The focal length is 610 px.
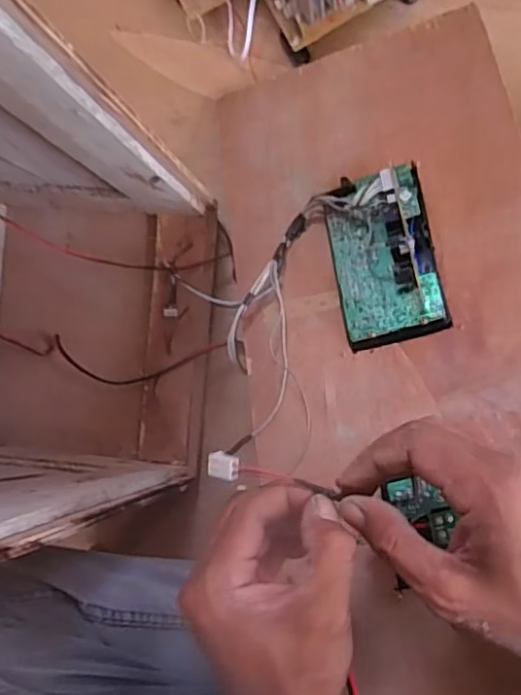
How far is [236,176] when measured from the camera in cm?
55.6

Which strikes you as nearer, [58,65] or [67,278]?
[58,65]

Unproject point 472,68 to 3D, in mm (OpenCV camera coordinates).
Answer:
(177, -227, 502)

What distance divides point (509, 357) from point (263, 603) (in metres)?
0.25

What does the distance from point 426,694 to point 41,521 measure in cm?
25.9

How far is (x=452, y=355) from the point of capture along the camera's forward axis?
0.43 metres

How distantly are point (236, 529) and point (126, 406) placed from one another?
0.32 meters

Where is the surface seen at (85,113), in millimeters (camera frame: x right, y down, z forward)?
(-99, -134, 383)

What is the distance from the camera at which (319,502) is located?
0.31m

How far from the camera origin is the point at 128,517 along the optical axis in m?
0.64

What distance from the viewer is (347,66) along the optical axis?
0.56 meters

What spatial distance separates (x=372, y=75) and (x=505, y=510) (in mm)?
425

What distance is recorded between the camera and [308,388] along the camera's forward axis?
0.46 m

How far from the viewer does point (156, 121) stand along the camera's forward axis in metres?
0.62

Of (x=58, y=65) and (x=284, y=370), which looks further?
(x=284, y=370)

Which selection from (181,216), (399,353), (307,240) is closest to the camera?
(399,353)

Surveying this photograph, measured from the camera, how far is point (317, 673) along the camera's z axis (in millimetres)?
270

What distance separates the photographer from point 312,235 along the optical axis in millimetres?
510

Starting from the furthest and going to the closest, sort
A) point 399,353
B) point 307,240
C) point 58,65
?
1. point 307,240
2. point 399,353
3. point 58,65

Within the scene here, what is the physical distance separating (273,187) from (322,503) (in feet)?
1.06

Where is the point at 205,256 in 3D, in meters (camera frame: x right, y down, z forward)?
(-0.047, -0.082, 0.582)

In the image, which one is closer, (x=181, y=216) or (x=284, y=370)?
(x=284, y=370)

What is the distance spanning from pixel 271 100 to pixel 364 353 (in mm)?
269
